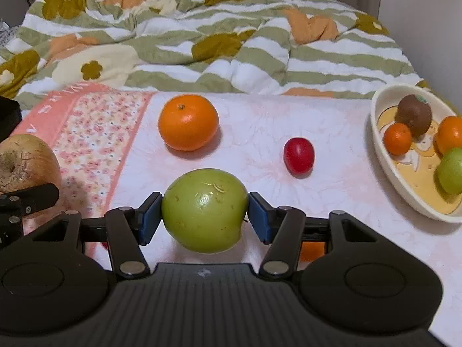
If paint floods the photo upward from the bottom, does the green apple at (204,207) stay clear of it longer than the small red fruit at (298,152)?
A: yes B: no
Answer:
B
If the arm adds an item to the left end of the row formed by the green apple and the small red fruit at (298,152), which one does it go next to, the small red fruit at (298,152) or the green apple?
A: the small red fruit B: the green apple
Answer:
B
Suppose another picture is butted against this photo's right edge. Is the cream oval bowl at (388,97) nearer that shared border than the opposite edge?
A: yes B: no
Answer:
A
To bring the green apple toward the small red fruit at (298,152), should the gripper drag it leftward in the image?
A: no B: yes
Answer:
A
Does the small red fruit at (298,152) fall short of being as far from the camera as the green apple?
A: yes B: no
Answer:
B
